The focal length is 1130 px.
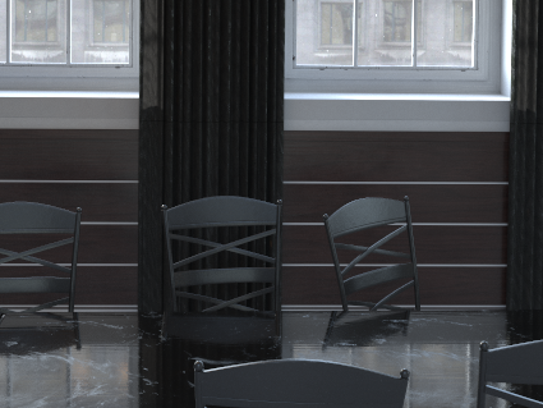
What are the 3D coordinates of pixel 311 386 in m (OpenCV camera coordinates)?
(0.07, 0.34, 2.19)

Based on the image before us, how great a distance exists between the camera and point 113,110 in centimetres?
466

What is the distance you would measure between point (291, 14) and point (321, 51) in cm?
22

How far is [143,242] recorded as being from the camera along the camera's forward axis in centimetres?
470

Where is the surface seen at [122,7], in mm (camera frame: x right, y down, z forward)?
(-662, -866, 4940)

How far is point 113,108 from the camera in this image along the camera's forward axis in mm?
4661

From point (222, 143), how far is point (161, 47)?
467 mm

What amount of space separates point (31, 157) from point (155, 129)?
53 centimetres

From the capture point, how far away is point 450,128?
4743 mm

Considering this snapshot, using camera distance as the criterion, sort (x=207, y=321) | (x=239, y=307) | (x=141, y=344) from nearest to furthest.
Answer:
(x=141, y=344) < (x=207, y=321) < (x=239, y=307)

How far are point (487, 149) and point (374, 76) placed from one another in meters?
0.61

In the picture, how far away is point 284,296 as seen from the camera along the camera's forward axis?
484 centimetres

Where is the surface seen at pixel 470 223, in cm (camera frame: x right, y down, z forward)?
(84, 8, 482)

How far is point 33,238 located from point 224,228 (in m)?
0.79

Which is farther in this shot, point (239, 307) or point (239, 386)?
point (239, 307)

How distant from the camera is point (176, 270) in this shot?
4.73 metres

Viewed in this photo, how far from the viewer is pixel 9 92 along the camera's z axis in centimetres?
483

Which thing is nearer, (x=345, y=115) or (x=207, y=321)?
(x=207, y=321)

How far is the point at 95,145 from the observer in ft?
15.4

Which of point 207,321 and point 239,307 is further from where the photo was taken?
point 239,307

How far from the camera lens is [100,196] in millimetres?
4724

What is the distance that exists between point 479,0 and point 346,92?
72 cm

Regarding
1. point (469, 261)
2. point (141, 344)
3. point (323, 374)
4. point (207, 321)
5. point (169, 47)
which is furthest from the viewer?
point (469, 261)
